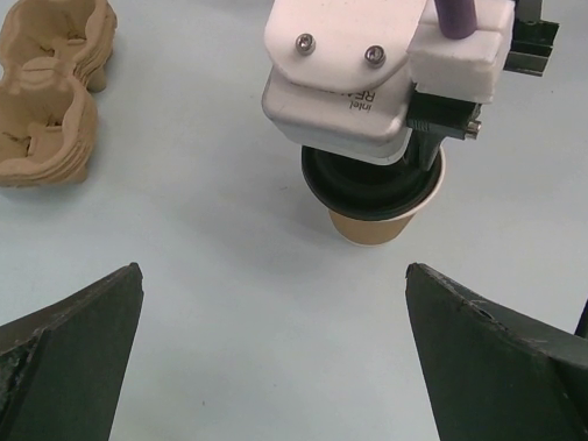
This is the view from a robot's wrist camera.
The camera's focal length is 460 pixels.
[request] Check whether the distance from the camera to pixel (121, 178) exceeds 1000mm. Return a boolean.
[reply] false
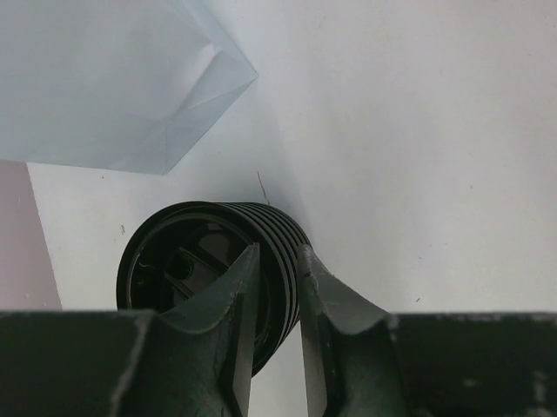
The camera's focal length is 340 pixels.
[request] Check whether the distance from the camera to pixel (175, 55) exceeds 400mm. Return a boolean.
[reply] false
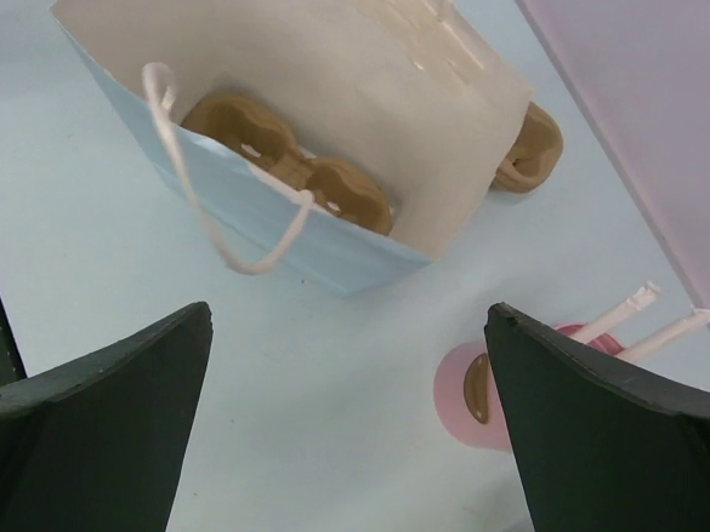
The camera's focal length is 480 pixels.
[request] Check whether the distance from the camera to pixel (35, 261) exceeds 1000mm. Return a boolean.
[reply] false
